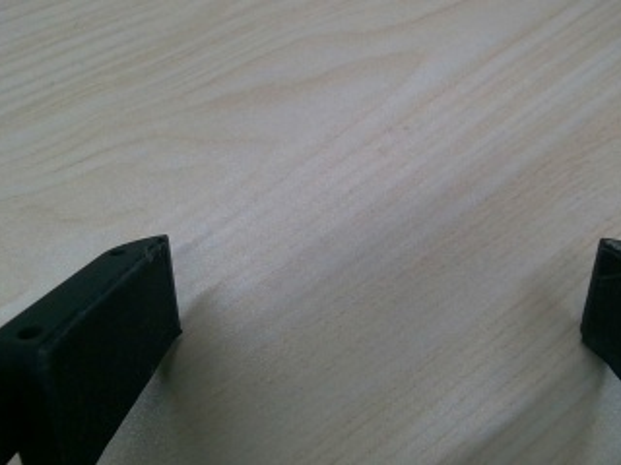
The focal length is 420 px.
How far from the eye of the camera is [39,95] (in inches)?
5.38

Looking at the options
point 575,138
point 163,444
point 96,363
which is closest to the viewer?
point 96,363

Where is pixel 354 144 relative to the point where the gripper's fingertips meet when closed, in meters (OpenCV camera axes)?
(-0.006, -0.033, 0.007)

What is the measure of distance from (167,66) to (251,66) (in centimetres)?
2.7

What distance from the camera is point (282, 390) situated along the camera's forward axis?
0.304 feet

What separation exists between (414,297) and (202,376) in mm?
52

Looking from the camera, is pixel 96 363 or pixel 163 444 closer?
pixel 96 363

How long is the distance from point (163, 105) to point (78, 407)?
95 millimetres

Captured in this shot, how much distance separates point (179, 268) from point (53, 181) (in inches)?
1.87

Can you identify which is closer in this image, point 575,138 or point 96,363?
point 96,363

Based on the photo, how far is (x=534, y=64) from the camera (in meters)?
0.127

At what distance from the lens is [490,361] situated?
0.091m

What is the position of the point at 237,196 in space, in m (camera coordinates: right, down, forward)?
(-0.019, -0.010, 0.115)

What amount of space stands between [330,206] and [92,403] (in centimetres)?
6.8

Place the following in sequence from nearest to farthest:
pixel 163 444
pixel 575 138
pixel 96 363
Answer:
pixel 96 363, pixel 163 444, pixel 575 138

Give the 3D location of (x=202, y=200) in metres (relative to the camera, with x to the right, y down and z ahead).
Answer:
(-0.029, -0.009, 0.115)

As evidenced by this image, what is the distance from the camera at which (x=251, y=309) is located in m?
0.101

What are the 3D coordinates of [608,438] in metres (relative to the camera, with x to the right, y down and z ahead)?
(0.062, 0.043, 0.083)

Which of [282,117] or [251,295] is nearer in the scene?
[251,295]

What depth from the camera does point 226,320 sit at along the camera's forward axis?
10.1 centimetres

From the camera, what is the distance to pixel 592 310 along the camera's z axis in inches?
3.26

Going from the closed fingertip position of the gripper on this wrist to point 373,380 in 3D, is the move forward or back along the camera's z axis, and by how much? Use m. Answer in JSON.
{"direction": "back", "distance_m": 0.021}

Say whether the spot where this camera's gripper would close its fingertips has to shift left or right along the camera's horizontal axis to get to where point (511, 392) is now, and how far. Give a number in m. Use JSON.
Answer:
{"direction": "right", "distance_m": 0.026}

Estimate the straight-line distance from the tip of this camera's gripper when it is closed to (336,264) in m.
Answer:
0.014

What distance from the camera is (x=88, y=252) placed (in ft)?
0.365

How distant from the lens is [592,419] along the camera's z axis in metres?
0.085
